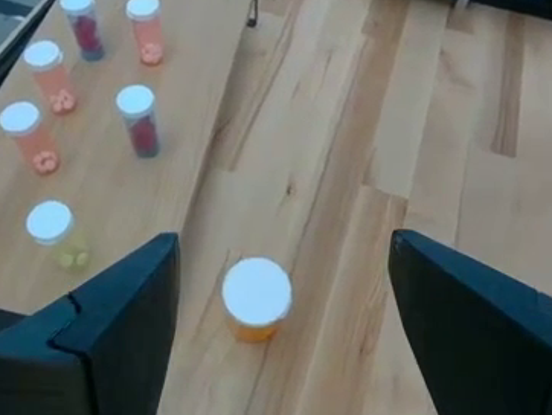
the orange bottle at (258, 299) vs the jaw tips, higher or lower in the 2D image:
lower
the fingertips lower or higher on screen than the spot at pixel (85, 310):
higher
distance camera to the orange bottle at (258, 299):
0.317 meters
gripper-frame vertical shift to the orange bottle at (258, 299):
down 0.132 meters
